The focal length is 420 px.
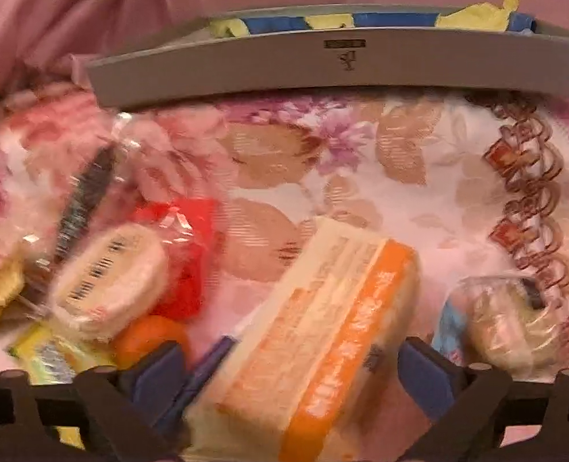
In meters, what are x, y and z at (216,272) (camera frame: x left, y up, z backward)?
(0.039, -0.024, -0.241)

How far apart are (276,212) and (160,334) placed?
0.103 metres

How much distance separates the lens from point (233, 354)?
6.03 inches

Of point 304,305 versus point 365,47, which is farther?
point 365,47

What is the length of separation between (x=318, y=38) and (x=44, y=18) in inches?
12.24

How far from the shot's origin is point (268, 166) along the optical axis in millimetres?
254

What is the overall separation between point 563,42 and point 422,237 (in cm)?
14.9

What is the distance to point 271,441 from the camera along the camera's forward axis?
131 mm

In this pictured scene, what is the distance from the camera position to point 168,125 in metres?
0.265

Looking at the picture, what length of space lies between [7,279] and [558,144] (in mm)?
342

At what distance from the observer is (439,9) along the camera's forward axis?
15.52 inches

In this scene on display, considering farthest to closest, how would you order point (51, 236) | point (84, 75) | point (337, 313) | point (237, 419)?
1. point (84, 75)
2. point (51, 236)
3. point (337, 313)
4. point (237, 419)

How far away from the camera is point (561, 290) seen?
200 millimetres

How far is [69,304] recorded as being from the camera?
19.4cm

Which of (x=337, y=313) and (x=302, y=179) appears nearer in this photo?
(x=337, y=313)

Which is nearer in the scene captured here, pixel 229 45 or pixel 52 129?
pixel 229 45

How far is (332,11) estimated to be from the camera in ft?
1.365

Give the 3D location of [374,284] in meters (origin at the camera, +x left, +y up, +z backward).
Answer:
(-0.035, -0.021, -0.162)

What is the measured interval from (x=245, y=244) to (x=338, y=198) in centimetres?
6.1

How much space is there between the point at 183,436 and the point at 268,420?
0.041m

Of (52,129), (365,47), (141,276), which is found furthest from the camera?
(52,129)

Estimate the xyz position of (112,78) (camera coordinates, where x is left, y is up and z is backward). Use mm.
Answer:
(118, 105, -263)

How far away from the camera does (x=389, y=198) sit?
0.796 feet
